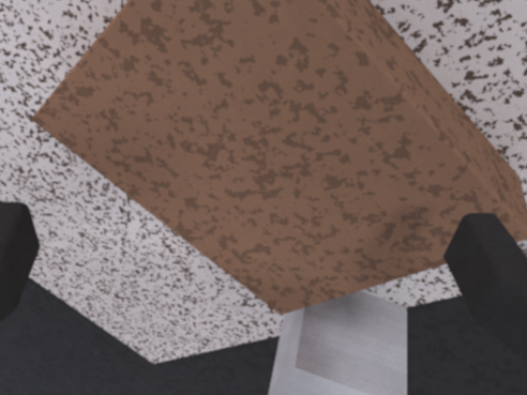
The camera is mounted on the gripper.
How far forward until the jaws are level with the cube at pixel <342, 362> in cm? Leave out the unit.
1.9
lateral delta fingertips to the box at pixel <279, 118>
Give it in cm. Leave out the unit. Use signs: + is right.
+1.0
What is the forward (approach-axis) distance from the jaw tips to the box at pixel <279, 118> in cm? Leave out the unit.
3.1
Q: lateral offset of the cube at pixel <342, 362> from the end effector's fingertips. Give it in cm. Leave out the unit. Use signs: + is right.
+4.5
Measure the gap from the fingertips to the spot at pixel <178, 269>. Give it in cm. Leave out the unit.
14.0
